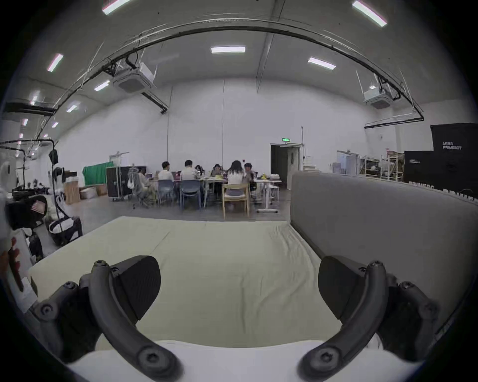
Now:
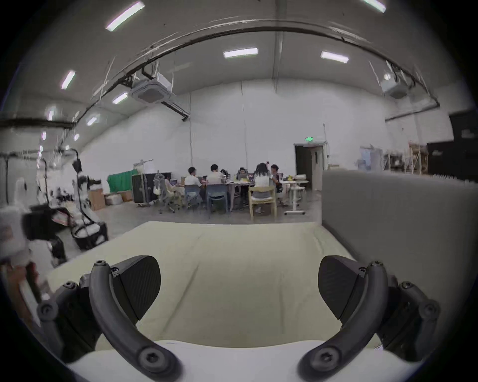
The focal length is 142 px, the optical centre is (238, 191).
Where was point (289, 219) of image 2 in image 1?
[261, 217]
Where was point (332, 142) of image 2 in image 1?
[309, 144]
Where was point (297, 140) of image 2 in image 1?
[274, 140]
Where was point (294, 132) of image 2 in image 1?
[271, 132]
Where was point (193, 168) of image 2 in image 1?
[166, 163]
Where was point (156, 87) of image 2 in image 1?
[138, 77]
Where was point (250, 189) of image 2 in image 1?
[223, 186]
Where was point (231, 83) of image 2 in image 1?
[214, 79]
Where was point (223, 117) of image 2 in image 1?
[203, 113]
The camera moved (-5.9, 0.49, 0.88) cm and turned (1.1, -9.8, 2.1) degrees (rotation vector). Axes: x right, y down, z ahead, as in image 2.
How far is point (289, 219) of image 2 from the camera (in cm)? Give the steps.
Match in image 1: (261, 217)
Lens distortion: small
Without the rotation = (261, 217) rotated by (-1.1, 9.8, -2.1) degrees = (288, 220)
Disparity in x = 288 - 289 = -1 px, too small to triangulate
Estimated depth ~ 286.1 cm
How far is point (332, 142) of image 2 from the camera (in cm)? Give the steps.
Match in image 1: (309, 144)
Lens distortion: too large to triangulate
Estimated depth ~ 544.9 cm
